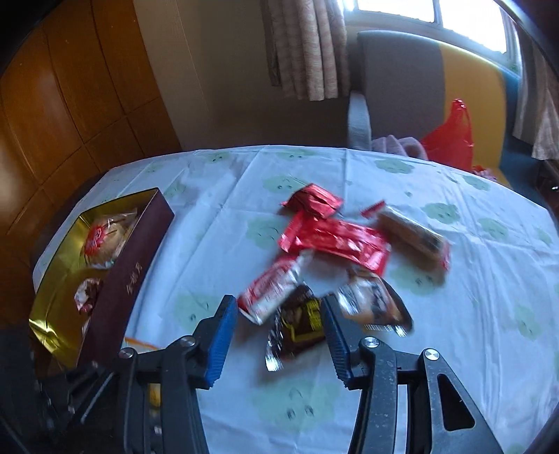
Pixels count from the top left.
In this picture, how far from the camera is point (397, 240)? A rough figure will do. Looks like 22 centimetres.
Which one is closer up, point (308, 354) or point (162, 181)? Going with point (308, 354).
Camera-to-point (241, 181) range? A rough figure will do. About 34 centimetres.
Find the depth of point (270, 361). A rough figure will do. Around 15 centimetres.
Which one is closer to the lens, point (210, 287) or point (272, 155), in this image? Point (210, 287) is nearer.
